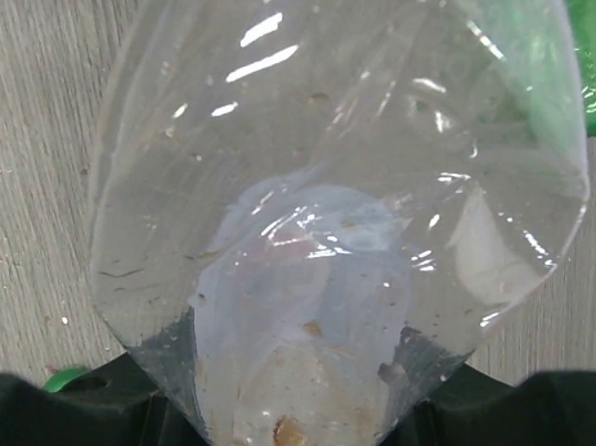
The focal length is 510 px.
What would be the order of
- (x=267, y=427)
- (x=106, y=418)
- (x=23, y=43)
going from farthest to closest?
(x=23, y=43) → (x=267, y=427) → (x=106, y=418)

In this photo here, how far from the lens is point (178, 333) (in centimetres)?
10.0

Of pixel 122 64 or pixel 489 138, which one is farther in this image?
pixel 489 138

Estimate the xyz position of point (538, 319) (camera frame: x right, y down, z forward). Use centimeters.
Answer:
(18.7, 7.5, 38.7)

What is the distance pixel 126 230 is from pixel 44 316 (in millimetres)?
57

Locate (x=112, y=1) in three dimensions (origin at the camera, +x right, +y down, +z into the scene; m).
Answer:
(-0.085, -0.102, 0.232)

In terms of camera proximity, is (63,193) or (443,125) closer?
(63,193)

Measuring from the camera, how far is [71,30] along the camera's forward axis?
0.748ft

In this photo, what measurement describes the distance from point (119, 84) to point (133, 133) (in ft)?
0.086

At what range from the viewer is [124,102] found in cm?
24.4

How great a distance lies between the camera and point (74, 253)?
0.246 metres

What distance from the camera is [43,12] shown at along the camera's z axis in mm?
222

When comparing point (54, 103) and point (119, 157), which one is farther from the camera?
point (119, 157)

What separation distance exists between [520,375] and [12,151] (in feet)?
1.240

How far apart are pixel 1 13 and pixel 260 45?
0.427ft

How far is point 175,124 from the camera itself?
0.265 metres

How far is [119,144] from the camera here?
0.833 feet

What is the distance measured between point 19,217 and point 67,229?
0.069 ft

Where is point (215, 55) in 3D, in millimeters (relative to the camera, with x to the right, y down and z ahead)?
(-45, -92, 279)

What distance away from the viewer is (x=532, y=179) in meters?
0.346

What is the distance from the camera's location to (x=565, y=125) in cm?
35.0

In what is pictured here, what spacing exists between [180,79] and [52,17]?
2.55 inches

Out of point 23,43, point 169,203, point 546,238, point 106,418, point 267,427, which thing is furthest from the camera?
point 546,238
